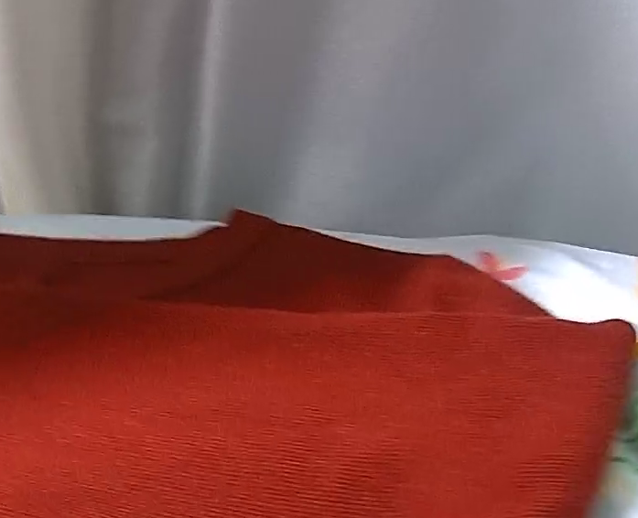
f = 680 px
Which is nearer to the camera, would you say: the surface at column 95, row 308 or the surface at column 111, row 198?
The surface at column 95, row 308

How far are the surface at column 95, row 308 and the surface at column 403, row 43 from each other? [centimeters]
22.6 cm

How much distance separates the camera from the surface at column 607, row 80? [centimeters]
36.4 cm

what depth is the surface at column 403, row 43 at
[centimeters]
37.4 cm

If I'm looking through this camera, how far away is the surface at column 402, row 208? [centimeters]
41.4 cm

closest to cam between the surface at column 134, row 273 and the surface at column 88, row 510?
The surface at column 88, row 510

